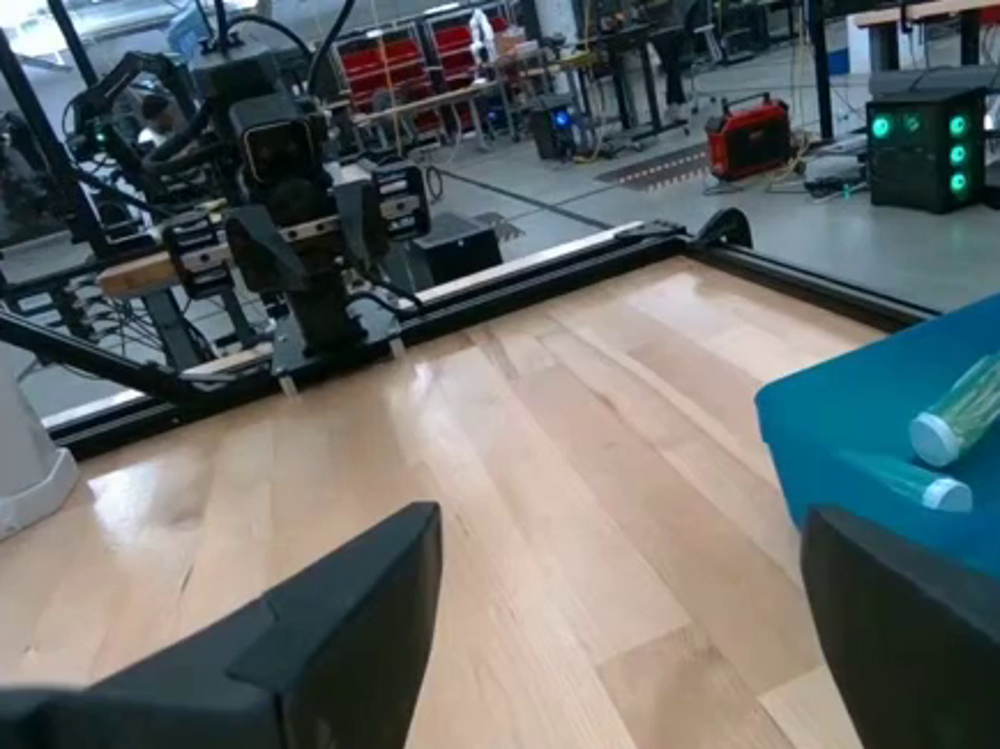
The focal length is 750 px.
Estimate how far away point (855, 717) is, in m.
0.09
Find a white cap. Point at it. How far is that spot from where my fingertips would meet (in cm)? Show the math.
Where the fingertips would meet: at (632, 541), depth ~ 10.9 cm
White cap: at (934, 439), depth ~ 36.2 cm
Ahead = object depth - fingertip depth = 36.2 - 10.9 = 25.3 cm
Right of the fingertips ~ 17.2 cm
Down from the fingertips ~ -0.6 cm
Distance = sqrt(ahead**2 + right**2 + down**2) = sqrt(25.3**2 + 17.2**2 + (-0.6)**2) = 30.6 cm
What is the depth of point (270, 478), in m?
0.55
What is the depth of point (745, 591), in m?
0.33
